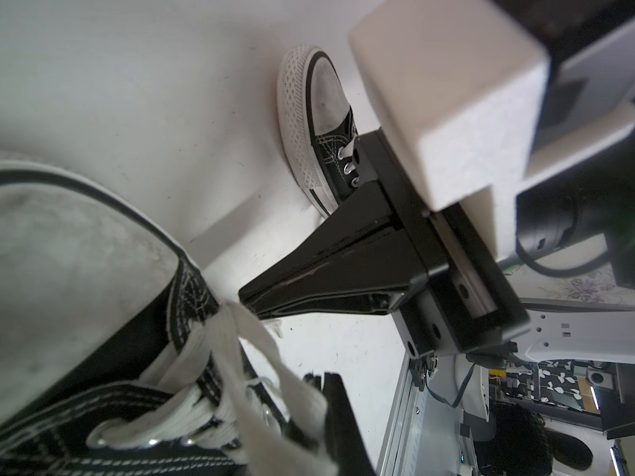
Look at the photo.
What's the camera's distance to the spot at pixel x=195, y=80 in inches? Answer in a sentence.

In camera coordinates, the spot at pixel x=195, y=80 has a depth of 5.7 inches.

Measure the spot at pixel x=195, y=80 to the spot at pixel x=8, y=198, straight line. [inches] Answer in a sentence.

The real-world distance between the spot at pixel x=195, y=80 and the spot at pixel x=8, y=198 is approximately 4.3 inches.

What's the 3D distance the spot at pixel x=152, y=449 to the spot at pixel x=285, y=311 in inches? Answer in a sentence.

The distance separating the spot at pixel x=152, y=449 and the spot at pixel x=285, y=311 is roughly 2.6 inches.

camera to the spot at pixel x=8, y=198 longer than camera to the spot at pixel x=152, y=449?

No

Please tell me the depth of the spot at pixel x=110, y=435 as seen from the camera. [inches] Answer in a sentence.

Relative to the camera, the spot at pixel x=110, y=435 sits at a depth of 3.3 inches.

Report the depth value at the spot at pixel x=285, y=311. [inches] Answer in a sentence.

From the look of it, the spot at pixel x=285, y=311 is 5.0 inches from the camera.

